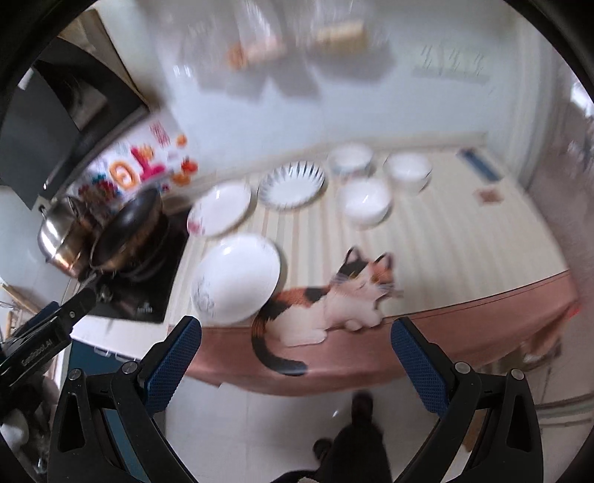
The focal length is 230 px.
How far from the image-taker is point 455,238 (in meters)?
0.388

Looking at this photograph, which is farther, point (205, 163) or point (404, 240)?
point (205, 163)

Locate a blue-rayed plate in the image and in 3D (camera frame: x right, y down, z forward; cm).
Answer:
[291, 184], at (-1.2, -19.0, 61.7)

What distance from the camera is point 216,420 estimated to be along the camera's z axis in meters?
0.957

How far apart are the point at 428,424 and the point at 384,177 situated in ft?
3.493

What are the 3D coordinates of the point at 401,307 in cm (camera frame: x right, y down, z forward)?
(17.6, 9.3, 35.0)

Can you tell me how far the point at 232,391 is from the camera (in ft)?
3.439

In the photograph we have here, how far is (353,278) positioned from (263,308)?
17.5 centimetres

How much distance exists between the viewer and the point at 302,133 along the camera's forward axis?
57.5 centimetres

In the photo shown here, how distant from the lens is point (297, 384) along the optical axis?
0.336 m

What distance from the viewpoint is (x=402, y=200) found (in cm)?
48.2

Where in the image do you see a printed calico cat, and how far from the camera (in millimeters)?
[334,301], 389 millimeters

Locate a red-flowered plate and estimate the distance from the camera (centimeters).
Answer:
[221, 210], 63.7 centimeters

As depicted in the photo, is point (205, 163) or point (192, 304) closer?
point (192, 304)

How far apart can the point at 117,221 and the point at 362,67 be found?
0.861 metres

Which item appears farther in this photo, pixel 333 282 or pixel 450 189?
pixel 450 189

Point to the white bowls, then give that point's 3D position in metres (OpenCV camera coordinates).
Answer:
(366, 200), at (0.159, -0.118, 0.495)

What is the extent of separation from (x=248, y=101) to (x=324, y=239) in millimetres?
406

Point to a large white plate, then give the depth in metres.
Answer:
(236,282), 0.470 metres

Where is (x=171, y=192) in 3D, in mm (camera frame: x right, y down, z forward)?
(-457, -221, 728)

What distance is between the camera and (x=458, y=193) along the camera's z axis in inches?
17.65

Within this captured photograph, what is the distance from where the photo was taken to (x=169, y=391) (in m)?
0.071
